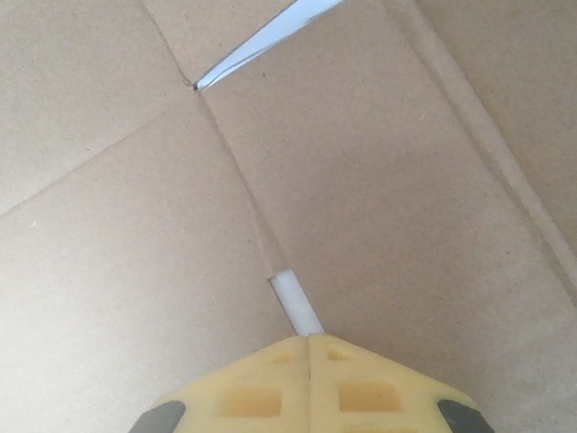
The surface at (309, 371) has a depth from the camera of 7.3 cm.
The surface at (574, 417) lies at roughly 8.5 cm from the camera.
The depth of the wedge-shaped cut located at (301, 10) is 10.1 cm.
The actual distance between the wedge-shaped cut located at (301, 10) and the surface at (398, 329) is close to 8.2 cm.
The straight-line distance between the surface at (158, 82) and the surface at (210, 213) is 3.9 cm.
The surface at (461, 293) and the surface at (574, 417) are 3.4 cm apart.
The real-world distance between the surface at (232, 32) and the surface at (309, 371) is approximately 8.4 cm.
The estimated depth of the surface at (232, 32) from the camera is 10.5 cm.
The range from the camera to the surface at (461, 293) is 9.0 cm.
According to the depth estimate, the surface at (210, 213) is 10.4 cm from the camera.
